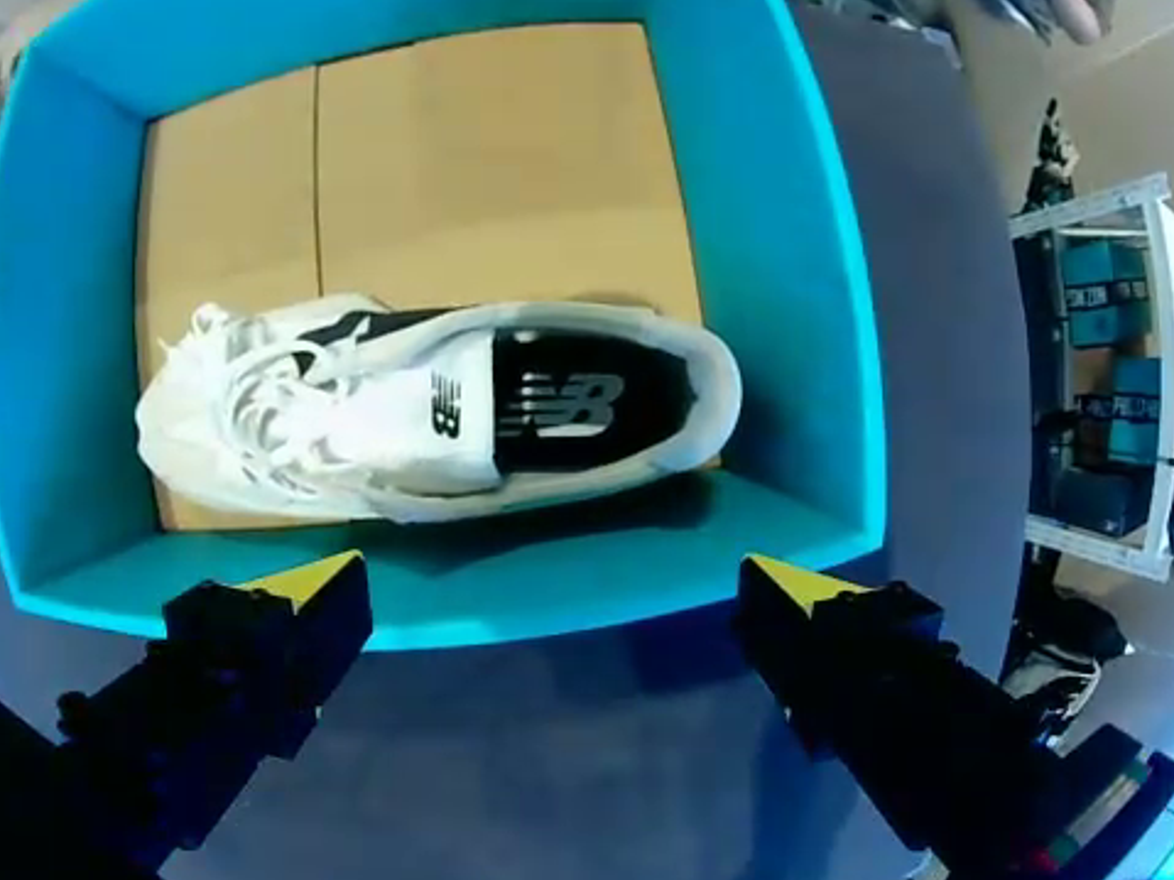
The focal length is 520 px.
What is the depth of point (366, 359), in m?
0.173
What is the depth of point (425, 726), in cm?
26.9
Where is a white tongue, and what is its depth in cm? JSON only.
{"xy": [417, 427], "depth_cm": 17.1}
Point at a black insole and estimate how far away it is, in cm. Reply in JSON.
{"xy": [582, 398], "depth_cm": 22.8}
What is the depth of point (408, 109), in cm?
26.7
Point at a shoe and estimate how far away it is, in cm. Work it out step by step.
Position in the image: (341, 408)
Edge pixels: (434, 521), (440, 313)
Size in pixels = √((440 - 434)² + (521 - 313)²) = 208 px
True size ≈ 7.2 cm
Distance = focal length · true size / size in pixels = 520 · 7.2 / 208 = 18.0 cm
